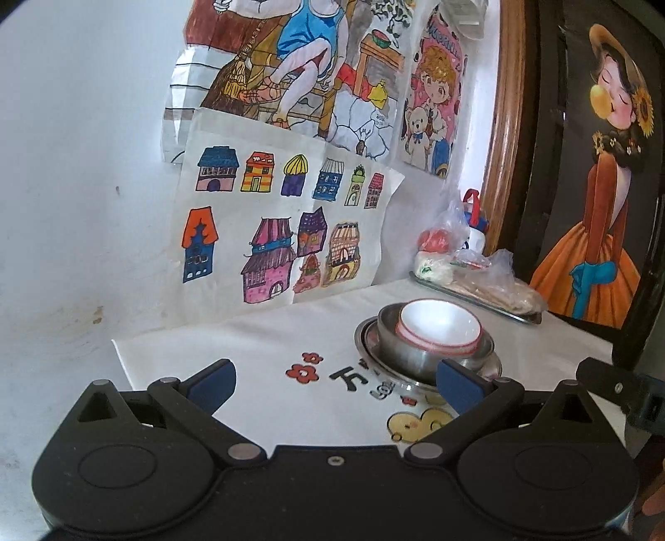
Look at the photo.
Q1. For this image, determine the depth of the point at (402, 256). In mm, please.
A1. 662 mm

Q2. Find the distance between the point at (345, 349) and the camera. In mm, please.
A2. 357 mm

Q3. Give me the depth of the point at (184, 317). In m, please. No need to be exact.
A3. 0.33 m

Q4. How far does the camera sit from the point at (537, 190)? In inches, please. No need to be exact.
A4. 33 in

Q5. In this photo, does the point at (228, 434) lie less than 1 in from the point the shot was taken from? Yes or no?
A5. No

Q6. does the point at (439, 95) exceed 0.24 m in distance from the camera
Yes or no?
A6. Yes

